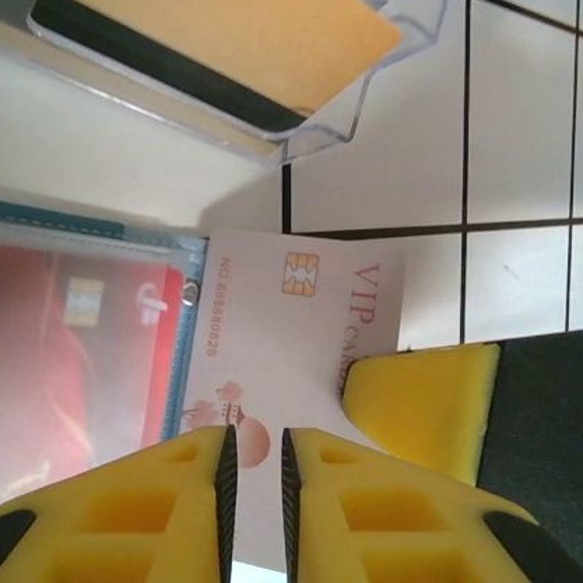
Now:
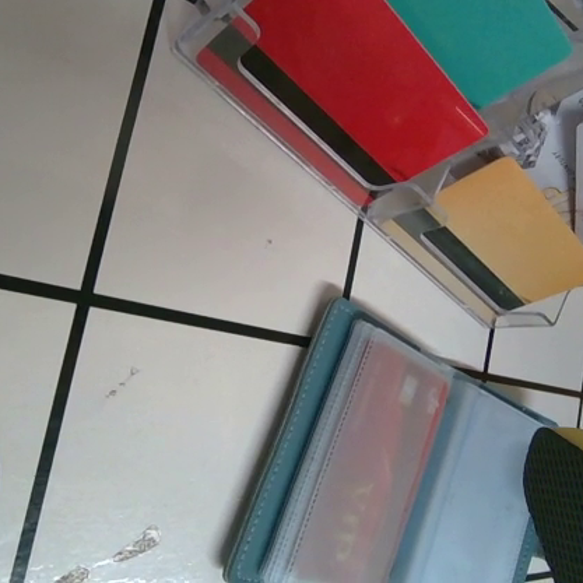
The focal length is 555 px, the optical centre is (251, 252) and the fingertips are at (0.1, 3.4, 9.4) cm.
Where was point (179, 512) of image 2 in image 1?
out of view
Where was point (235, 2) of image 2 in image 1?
out of view
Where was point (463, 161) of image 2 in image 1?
out of view
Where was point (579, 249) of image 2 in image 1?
out of view
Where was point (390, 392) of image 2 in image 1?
[38, 315]
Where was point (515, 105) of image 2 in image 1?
out of view
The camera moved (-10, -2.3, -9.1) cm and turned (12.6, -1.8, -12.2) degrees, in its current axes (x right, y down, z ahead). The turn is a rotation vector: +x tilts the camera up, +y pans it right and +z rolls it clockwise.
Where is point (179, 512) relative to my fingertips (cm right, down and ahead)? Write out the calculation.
In image 1: out of view, so can't triangulate
Estimated depth ≈ 17.6 cm
Right of the camera = (x − centre x) × depth / focal length = (179 − 251) × 17.6 / 555 = -2.3 cm
Down from the camera = (y − centre y) × depth / focal length = (512 − 252) × 17.6 / 555 = 8.2 cm
Offset = (right, down, depth) − fingertips = (-2.3, 8.2, 17.6) − (0.1, 3.4, 9.4) = (-2.4, 4.8, 8.2) cm
Would closing now pinch that exact spot? no
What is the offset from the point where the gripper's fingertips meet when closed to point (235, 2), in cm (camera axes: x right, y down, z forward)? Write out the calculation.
In image 1: out of view, so can't triangulate
Estimated depth ≈ 16.0 cm
Right of the camera = (x − centre x) × depth / focal length = (235 − 251) × 16.0 / 555 = -0.5 cm
Down from the camera = (y − centre y) × depth / focal length = (2 − 252) × 16.0 / 555 = -7.2 cm
Offset = (right, down, depth) − fingertips = (-0.5, -7.2, 16.0) − (0.1, 3.4, 9.4) = (-0.6, -10.6, 6.6) cm
Would closing now pinch that exact spot? no
